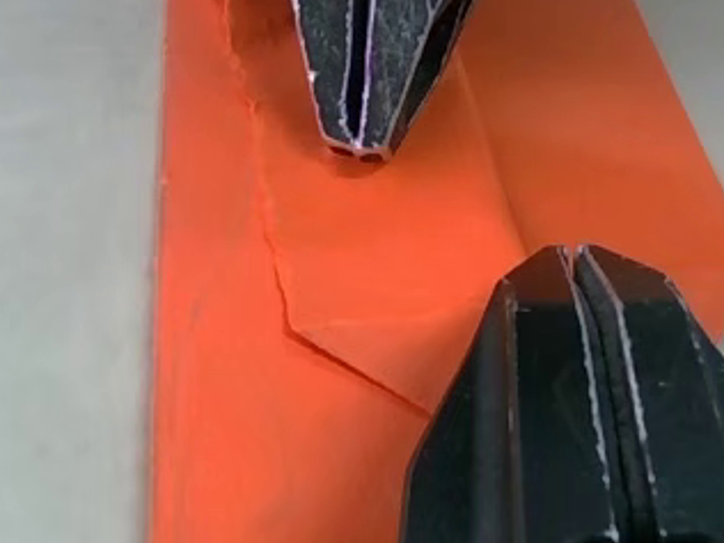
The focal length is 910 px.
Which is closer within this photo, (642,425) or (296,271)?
(642,425)

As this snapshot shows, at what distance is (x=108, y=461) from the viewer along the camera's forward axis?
0.289ft

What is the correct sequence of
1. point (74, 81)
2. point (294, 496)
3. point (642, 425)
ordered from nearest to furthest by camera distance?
point (642, 425), point (294, 496), point (74, 81)

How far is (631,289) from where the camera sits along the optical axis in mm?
76

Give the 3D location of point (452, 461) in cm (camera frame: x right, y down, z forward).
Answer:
(0.7, 1.4, 6.7)

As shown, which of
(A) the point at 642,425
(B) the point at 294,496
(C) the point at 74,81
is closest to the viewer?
(A) the point at 642,425

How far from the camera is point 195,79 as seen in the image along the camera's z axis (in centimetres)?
11.5

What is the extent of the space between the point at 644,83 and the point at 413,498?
8.1 cm

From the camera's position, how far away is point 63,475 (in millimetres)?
88

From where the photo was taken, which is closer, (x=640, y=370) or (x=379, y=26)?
(x=640, y=370)

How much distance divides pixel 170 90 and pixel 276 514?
0.180 ft

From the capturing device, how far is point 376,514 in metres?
0.084

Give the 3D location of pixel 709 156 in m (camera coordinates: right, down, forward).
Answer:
(0.047, -0.015, 0.117)

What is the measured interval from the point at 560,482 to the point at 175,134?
0.068 meters

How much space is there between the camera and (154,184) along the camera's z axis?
0.345 feet

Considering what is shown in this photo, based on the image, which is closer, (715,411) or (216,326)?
(715,411)

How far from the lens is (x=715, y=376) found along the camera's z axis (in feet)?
0.218

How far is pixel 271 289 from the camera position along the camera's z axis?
0.324ft

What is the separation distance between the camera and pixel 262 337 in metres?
0.095

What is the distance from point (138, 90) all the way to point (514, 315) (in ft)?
0.199

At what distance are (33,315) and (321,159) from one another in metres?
0.035

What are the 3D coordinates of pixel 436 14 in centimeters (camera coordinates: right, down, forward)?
(0.8, -2.9, 10.1)
